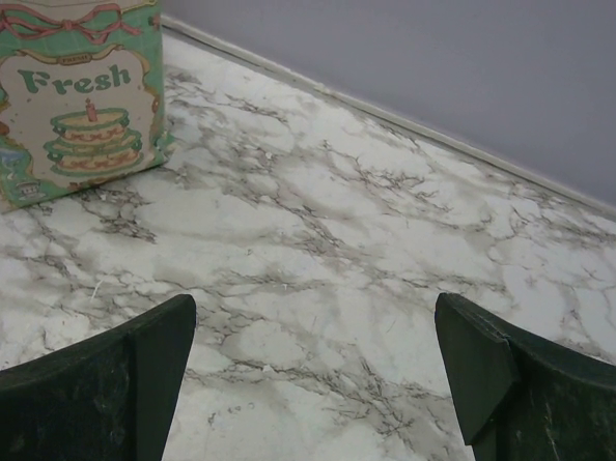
Question: How far is the bag at column 81, row 66 laterally from where the fingertips are, in mm?
Answer: left 203 mm

Question: 200 mm forward along the gripper axis — would that still leave it short of the bag at column 81, row 66?
Answer: yes

